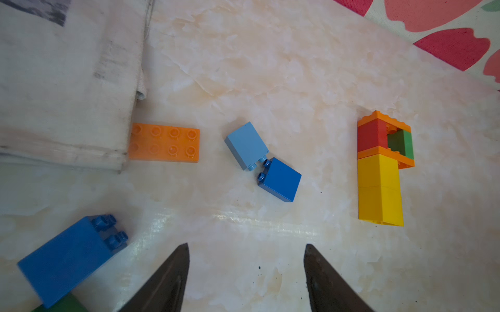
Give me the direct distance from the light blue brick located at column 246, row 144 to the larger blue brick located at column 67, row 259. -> 156 millimetres
